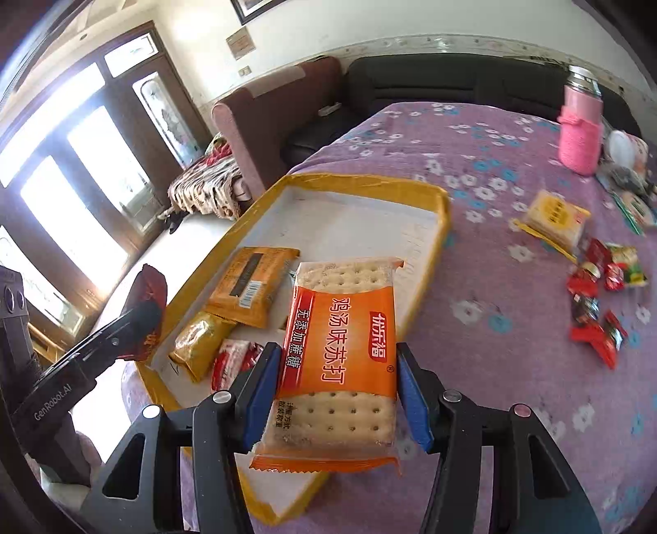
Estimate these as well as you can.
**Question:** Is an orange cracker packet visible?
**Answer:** Yes

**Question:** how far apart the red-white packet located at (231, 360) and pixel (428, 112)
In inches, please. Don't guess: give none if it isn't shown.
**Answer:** About 24.8 inches

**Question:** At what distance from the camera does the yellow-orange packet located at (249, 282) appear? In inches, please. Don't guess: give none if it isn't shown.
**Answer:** About 9.7 inches

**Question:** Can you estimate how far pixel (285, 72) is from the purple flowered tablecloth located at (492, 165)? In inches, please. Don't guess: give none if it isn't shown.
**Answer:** About 55.7 inches

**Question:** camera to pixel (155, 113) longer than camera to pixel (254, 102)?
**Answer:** Yes

